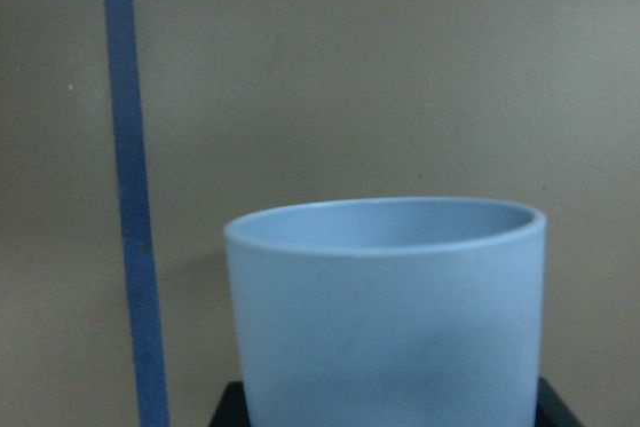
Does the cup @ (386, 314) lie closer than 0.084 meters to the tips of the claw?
yes

